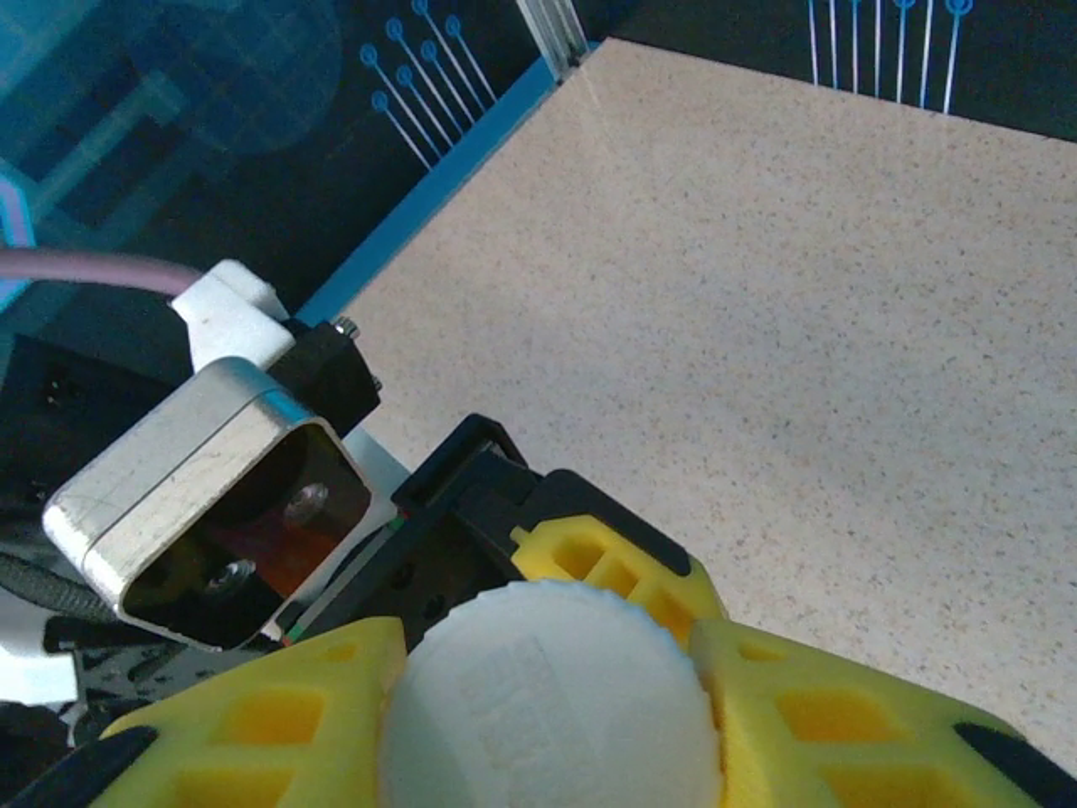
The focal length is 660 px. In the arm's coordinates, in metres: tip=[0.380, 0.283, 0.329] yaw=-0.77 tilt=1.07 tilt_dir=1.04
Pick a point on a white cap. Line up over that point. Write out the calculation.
White cap: pixel (547, 697)
Spot straight below the gripper: (550, 655)
Gap right in the image ~ 0.006 m
Gap up in the image ~ -0.007 m
Image right, in the arm's axes = (cos(yaw), sin(yaw)) = (cos(-0.77), sin(-0.77)) = (0.718, -0.696)
Image up, in the arm's axes = (-sin(yaw), cos(yaw)) = (0.696, 0.718)
Move = gap right * image right + gap up * image up = 0.006 * (0.718, -0.696) + (-0.007) * (0.696, 0.718) = (-0.001, -0.009) m
Goal = tip + move = (0.380, 0.283) + (-0.001, -0.009) = (0.379, 0.274) m
Length of the move = sqrt((-0.001)**2 + (-0.009)**2) = 0.009 m
Lined up already (within 0.02 m)? 0.009 < 0.02, so yes
